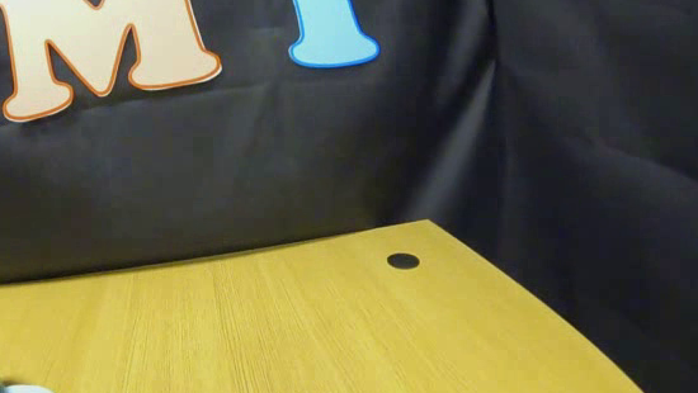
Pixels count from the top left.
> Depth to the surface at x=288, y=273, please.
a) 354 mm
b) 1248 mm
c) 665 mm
c
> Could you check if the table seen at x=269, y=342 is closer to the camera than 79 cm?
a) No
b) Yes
b
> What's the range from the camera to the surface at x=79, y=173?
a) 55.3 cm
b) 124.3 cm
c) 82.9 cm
a
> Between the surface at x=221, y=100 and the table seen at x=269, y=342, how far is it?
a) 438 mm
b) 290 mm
a
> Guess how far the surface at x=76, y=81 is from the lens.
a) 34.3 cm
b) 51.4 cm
b
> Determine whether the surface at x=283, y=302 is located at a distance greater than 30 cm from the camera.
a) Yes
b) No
a
